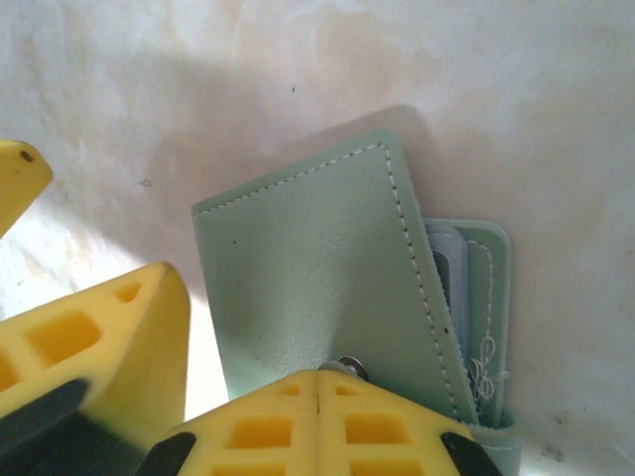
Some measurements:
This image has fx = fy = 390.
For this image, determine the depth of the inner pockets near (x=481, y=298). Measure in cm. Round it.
8 cm

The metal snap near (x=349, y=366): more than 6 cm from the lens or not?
yes

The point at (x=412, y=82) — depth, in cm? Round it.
8 cm

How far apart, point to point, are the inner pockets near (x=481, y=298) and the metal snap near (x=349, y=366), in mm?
34 mm

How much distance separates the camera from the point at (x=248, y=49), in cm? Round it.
10 cm

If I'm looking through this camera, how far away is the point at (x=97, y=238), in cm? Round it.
17 cm

